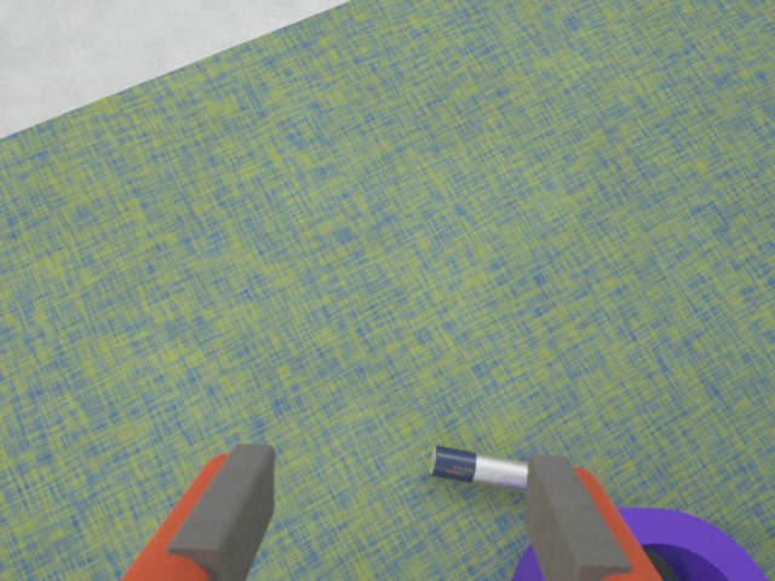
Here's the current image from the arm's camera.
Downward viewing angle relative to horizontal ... 73°
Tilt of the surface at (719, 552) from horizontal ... 0°
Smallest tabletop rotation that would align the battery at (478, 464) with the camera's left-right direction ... 10°
